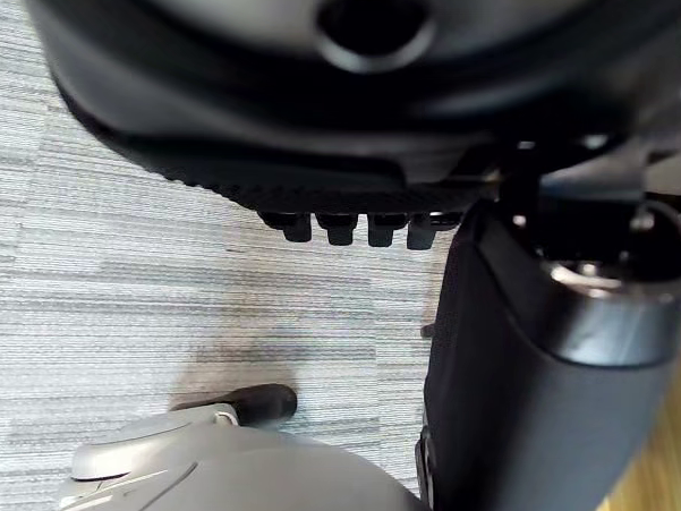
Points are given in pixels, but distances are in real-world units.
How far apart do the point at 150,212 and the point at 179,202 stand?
1.79 inches

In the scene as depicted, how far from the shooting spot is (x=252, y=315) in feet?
1.828

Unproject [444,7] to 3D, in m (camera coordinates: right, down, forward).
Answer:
(0.012, -0.029, 0.041)

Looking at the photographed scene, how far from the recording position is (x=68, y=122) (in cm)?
56.9

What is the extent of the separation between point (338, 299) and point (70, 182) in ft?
1.468

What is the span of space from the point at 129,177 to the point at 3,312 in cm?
25.1

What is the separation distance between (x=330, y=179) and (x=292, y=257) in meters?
0.540

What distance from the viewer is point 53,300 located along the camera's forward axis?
1.633 ft

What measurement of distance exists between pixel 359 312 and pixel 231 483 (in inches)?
20.52

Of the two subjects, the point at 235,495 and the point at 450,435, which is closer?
the point at 450,435

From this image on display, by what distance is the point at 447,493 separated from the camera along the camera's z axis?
6.2 cm

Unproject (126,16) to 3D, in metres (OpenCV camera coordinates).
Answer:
(-0.027, -0.030, 0.045)

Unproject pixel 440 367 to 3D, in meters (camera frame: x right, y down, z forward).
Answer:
(0.020, 0.022, 0.065)

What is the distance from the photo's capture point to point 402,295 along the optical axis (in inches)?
25.03

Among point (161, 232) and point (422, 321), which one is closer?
point (161, 232)

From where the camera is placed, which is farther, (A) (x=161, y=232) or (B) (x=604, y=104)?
(A) (x=161, y=232)

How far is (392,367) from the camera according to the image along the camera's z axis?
591mm

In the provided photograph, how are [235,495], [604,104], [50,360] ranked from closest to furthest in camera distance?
[604,104]
[235,495]
[50,360]

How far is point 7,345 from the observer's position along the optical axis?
0.470 metres

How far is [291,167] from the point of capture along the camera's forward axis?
0.065 metres

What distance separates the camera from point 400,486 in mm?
78

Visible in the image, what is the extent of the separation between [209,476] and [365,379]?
0.508 m

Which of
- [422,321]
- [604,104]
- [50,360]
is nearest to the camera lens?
[604,104]
